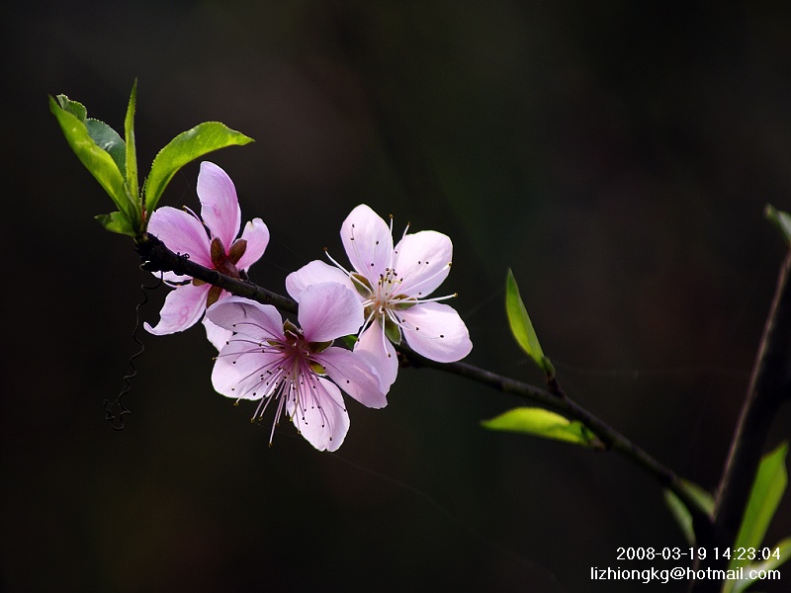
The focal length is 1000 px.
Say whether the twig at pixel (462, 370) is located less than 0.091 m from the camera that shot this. No.
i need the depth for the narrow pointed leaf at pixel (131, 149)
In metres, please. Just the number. 0.181
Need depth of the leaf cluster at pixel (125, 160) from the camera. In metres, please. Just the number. 0.182
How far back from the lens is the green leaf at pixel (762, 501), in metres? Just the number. 0.238
